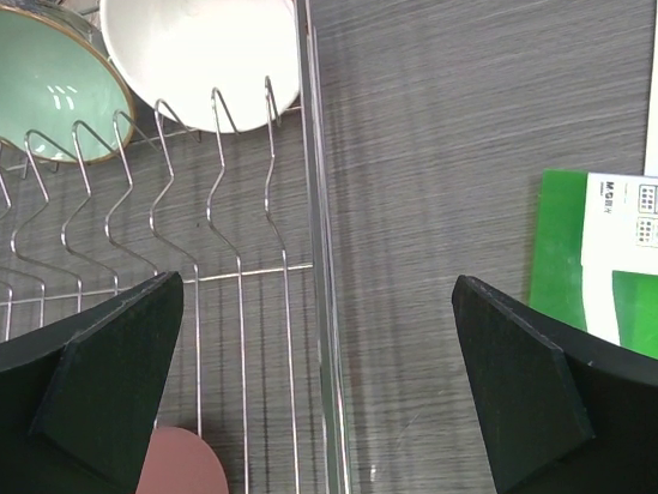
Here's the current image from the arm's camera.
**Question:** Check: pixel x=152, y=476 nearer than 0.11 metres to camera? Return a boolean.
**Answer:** false

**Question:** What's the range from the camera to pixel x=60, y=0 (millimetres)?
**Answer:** Roughly 374 millimetres.

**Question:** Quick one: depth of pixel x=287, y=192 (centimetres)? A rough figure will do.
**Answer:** 32 centimetres.

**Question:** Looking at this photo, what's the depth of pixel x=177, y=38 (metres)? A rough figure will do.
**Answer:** Close to 0.27 metres.

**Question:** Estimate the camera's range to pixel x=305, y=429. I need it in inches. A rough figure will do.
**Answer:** The depth is 11 inches.

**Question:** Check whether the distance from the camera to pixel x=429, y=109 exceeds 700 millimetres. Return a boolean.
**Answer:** false

